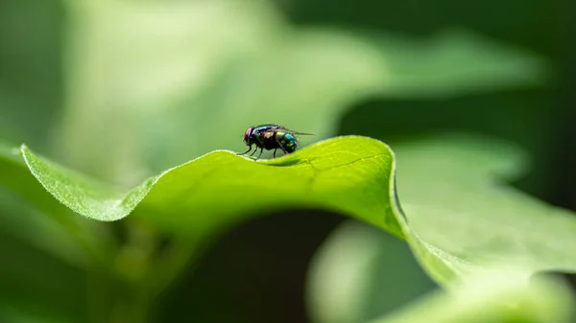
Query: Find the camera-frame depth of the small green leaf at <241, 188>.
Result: 13.8 centimeters.
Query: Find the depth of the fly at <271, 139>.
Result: 15.9 centimeters.
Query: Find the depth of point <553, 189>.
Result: 20.0 centimeters.
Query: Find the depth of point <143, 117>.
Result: 18.6 centimeters.
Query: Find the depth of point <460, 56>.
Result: 19.1 centimeters.
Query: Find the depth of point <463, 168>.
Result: 17.0 centimeters.
